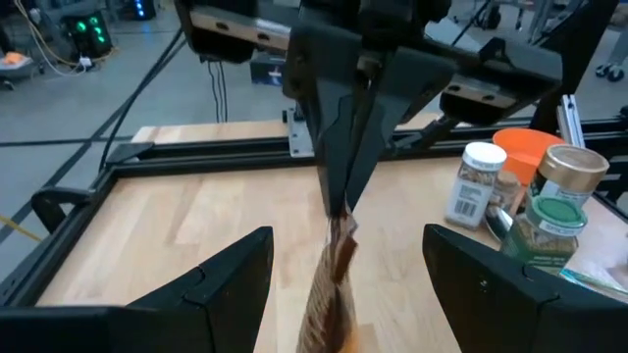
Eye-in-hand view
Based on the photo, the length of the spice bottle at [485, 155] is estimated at 108 mm.
